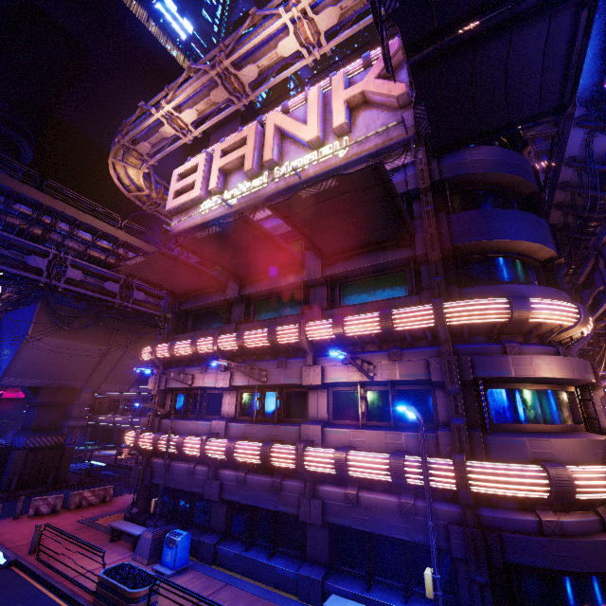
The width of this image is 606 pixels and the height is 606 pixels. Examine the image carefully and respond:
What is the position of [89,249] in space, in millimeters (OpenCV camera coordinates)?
(-16747, -4196, 23766)

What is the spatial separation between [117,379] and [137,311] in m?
7.57

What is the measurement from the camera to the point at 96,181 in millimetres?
74750

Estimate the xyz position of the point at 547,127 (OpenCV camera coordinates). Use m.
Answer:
(33.12, -23.77, 41.00)

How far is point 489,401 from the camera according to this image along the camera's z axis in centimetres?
980

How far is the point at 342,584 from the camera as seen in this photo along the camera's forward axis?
32.1 feet

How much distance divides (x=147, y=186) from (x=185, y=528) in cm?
2569

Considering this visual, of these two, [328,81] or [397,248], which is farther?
[328,81]

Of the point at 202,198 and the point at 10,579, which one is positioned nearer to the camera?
the point at 10,579

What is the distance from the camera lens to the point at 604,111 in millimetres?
8250

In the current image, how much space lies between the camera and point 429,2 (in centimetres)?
762

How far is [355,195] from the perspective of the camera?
32.6 feet

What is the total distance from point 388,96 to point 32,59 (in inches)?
2844

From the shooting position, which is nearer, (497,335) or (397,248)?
(497,335)

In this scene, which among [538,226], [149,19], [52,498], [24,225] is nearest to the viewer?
[538,226]

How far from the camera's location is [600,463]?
8500 millimetres

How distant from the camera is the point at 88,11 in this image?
5259 centimetres

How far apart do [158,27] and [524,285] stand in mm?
91097

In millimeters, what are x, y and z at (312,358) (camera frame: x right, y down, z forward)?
(407, 2269, 12414)

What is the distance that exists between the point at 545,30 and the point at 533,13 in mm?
672

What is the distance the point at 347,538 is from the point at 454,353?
7.47m

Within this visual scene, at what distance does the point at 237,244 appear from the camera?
42.9ft

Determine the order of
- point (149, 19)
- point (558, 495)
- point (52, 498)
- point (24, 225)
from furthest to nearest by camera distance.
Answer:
1. point (149, 19)
2. point (24, 225)
3. point (52, 498)
4. point (558, 495)
